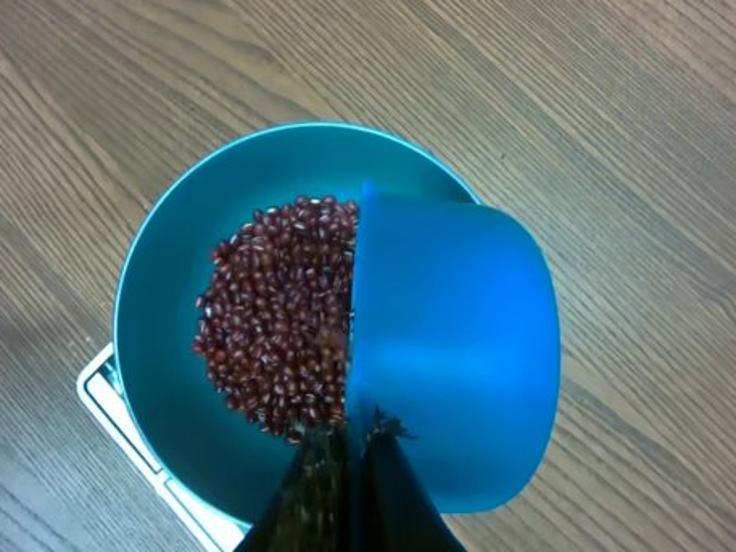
[request] How wide is the blue scoop from the gripper's point of view?
[reply] ~41 mm
[request] In the real world, how long is the blue scoop?
[reply] ~66 mm
[request] Which is farther out, the bowl at (314, 158) or the blue scoop?
[reply] the bowl
